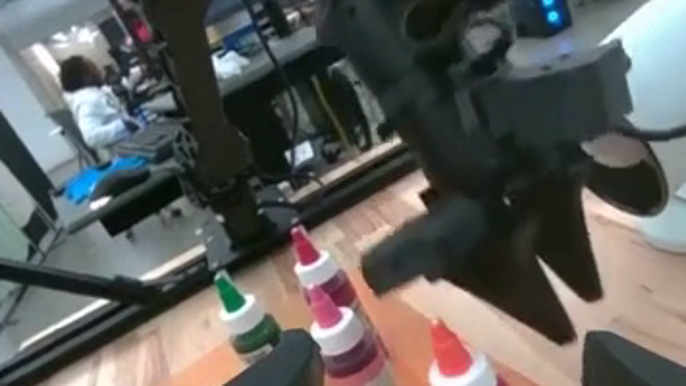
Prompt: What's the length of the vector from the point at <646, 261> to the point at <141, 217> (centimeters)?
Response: 100.1 centimeters.

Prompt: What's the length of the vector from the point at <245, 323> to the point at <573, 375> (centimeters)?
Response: 21.7 centimeters.

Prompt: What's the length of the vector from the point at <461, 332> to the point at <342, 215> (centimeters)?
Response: 35.4 centimeters.

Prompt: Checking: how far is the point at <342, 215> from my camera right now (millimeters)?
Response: 789 millimeters.

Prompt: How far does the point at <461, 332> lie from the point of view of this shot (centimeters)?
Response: 45.4 centimeters.

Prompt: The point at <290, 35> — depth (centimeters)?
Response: 149.6 centimeters.

